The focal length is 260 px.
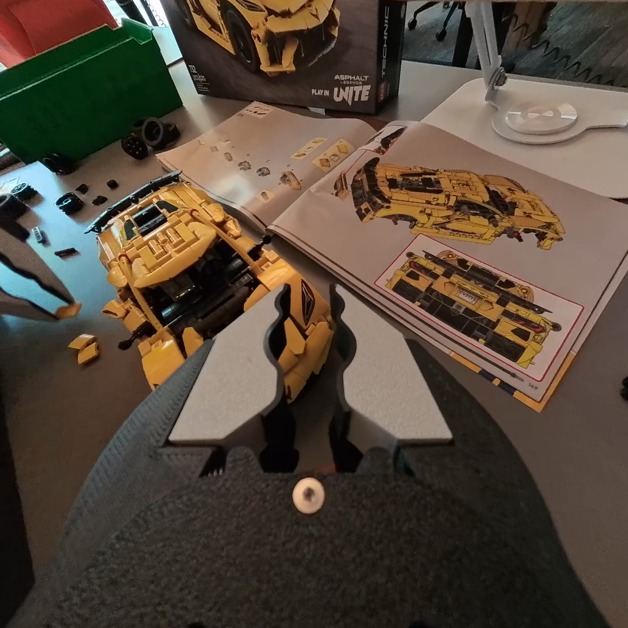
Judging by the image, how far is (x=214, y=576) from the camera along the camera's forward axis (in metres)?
0.040

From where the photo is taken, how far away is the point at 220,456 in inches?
2.47

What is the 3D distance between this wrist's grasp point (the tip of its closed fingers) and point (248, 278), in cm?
6.6

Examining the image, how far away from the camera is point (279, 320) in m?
0.104

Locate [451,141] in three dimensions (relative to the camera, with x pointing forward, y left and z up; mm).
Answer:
(262, -137, 172)

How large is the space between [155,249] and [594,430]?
0.304m

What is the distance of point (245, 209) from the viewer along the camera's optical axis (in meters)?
0.286

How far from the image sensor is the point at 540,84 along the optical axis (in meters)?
0.311

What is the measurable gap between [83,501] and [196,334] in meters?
0.133

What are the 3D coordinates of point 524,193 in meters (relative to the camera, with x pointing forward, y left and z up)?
(0.235, -0.188, 0.107)

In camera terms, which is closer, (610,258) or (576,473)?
(576,473)

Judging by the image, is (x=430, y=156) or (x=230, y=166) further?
(x=230, y=166)

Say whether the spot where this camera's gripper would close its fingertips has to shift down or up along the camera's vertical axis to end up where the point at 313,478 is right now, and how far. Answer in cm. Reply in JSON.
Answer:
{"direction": "down", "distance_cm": 4.8}

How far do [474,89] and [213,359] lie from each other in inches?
18.06

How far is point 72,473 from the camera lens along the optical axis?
0.635 ft

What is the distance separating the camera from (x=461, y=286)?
20.7cm

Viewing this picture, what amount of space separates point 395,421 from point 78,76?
25.20 inches

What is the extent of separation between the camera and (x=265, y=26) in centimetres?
34.9

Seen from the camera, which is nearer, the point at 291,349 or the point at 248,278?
the point at 291,349

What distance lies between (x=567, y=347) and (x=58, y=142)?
2.362ft

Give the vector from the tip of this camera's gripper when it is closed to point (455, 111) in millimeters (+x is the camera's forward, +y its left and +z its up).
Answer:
(168, -173, 231)

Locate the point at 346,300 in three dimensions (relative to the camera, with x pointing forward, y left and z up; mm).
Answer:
(116, -14, 6)

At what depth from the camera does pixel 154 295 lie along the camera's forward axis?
228 millimetres

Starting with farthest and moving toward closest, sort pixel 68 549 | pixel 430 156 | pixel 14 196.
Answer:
pixel 14 196
pixel 430 156
pixel 68 549

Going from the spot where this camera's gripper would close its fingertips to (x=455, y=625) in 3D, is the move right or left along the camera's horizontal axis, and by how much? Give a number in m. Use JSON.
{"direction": "right", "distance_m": 0.020}

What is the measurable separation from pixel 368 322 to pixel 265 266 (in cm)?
12.2

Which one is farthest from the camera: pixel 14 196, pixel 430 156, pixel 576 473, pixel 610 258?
pixel 14 196
